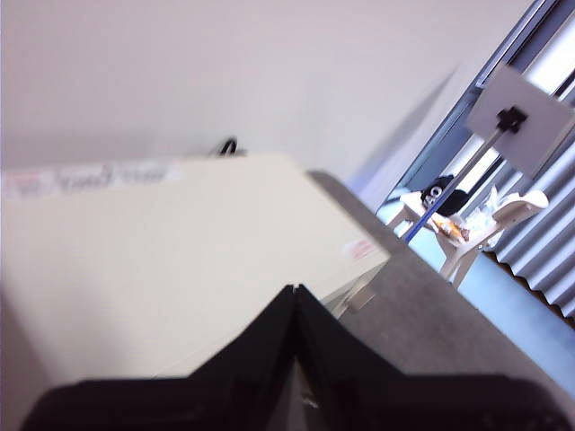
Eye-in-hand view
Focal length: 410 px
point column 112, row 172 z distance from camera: 13.9 inches.
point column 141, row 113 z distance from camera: 22.1 inches.
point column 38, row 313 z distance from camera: 9.3 inches.
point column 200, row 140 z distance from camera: 26.8 inches.
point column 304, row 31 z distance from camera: 26.1 inches.
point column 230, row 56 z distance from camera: 23.4 inches.
